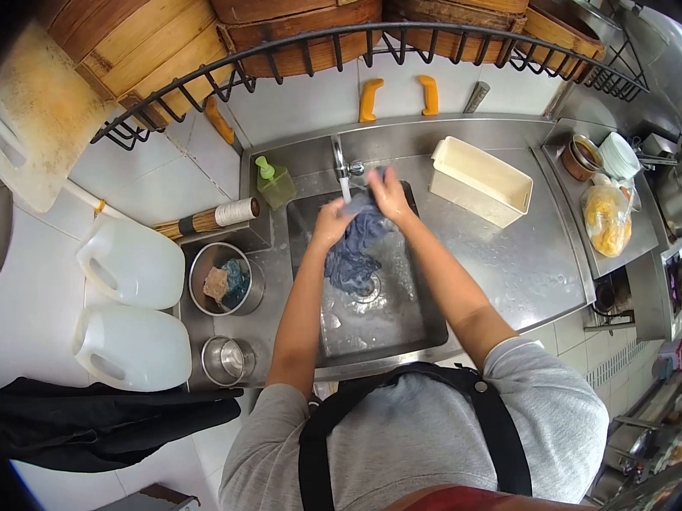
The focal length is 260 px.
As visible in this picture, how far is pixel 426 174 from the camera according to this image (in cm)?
72.0

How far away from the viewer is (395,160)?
0.740 metres

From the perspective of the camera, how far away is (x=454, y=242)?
0.638m

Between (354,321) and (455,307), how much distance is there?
1.731ft

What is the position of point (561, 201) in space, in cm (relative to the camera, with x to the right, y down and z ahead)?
(72.0, -18.2, 61.9)

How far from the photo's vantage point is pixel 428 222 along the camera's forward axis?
0.661 m

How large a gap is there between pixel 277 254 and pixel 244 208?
0.666 ft

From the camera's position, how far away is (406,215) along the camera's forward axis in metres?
0.457

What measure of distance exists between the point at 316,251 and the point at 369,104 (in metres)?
0.369

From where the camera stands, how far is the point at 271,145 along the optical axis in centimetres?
63.3

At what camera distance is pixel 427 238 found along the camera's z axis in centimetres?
42.9

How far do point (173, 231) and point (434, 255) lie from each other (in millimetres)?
576

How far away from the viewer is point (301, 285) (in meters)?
0.451

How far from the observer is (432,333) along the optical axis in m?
0.720

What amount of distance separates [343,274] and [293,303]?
470 millimetres

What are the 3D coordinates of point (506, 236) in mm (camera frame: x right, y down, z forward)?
(464, -55, 634)

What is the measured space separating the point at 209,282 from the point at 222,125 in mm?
396

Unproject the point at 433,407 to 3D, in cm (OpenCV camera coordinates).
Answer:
(9.5, 16.1, 23.0)
